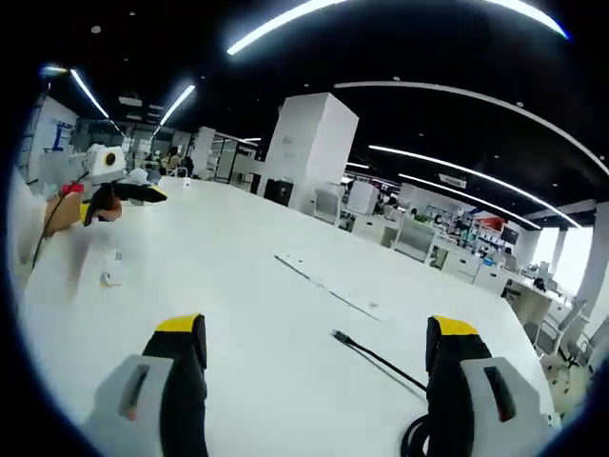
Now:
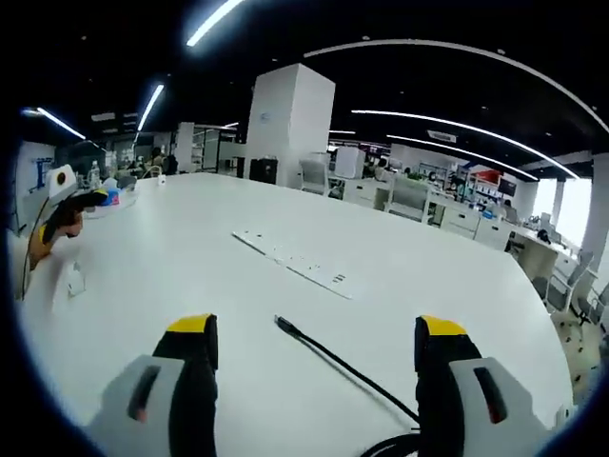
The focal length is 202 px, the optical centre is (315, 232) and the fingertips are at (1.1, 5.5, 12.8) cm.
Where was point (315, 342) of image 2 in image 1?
[368, 350]
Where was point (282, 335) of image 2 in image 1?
[336, 345]
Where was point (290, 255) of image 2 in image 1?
[331, 282]
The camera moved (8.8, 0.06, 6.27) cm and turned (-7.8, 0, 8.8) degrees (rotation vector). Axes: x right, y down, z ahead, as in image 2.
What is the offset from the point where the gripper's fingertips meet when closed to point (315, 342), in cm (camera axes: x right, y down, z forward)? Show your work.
In image 1: (368, 350)
Lens distortion: too large to triangulate
Depth by eye: about 18.1 cm
Right of the camera: about 0.0 cm
Down from the camera: about 11.1 cm
From the fingertips = (right, down, depth) - fingertips = (0.0, 11.1, 18.1) - (1.1, 5.5, 12.8) = (-1.1, 5.6, 5.3) cm
Between the fingers? no
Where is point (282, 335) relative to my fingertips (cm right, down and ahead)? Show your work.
In image 1: (336, 345)
Lens distortion: too large to triangulate
Depth by eye: about 19.2 cm
Right of the camera: about -3.6 cm
Down from the camera: about 11.0 cm
From the fingertips = (right, down, depth) - fingertips = (-3.6, 11.0, 19.2) - (1.1, 5.5, 12.8) = (-4.7, 5.5, 6.4) cm
Between the fingers? no
